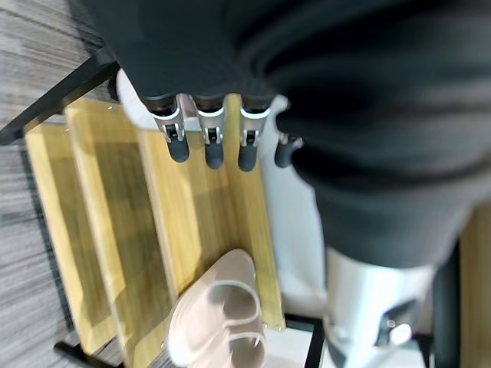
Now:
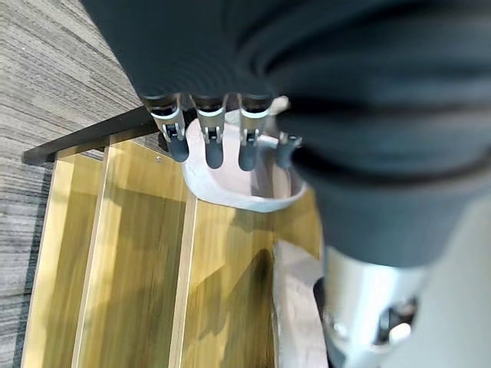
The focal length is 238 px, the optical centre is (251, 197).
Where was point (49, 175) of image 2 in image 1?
[24, 150]
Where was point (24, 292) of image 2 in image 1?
[47, 250]
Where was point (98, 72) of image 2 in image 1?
[27, 37]
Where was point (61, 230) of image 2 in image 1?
[55, 193]
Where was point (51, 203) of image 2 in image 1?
[37, 174]
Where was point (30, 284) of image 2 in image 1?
[48, 242]
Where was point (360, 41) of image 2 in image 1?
on the gripper
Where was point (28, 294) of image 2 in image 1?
[51, 251]
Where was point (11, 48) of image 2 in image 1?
out of view
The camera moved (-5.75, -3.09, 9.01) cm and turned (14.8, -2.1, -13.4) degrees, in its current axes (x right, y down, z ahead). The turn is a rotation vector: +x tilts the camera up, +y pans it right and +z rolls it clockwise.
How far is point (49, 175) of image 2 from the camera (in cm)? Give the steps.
Match in image 1: (24, 150)
Lens distortion: small
Corrected for the turn = (24, 150) rotated by (-14.8, 2.1, 13.4) degrees = (58, 166)
Parallax in x = 58 - 49 = 9 px, too small to triangulate
Depth ≈ 50.5 cm
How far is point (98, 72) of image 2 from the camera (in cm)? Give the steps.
Match in image 1: (27, 37)
Lens distortion: too large to triangulate
Depth ≈ 57.8 cm
